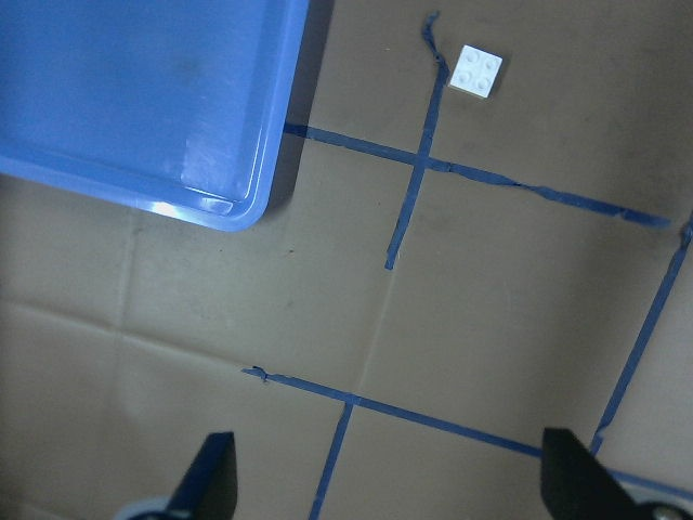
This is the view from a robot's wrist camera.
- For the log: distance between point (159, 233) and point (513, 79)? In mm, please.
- The real-world distance between point (159, 233) and point (513, 79) is approximately 348 millimeters.
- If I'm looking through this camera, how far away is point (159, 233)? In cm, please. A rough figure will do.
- The distance between the lens and point (159, 233) is 48 centimeters.
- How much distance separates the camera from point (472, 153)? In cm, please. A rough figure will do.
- From where the picture was taken, point (472, 153) is about 43 centimeters away.
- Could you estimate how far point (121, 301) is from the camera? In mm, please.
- Seen from the camera, point (121, 301) lies at a depth of 501 millimeters.
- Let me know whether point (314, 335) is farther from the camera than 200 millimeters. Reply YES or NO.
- YES
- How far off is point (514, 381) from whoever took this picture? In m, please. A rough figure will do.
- Point (514, 381) lies at roughly 0.48 meters from the camera.
